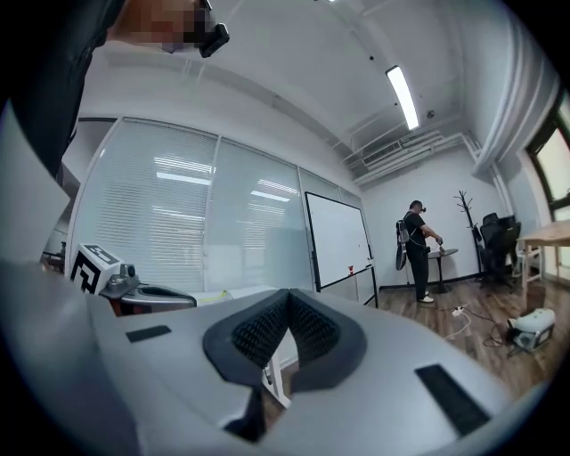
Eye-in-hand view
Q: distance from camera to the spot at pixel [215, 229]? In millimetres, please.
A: 990 millimetres.
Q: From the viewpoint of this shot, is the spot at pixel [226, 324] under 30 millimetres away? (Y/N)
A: N.
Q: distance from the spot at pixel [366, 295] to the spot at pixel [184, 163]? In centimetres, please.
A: 319.0 centimetres.
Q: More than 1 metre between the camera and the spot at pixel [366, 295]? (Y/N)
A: Y.
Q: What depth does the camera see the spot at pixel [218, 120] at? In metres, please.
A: 1.232 metres.
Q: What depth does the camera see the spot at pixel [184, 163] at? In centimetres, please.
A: 93.8 centimetres.
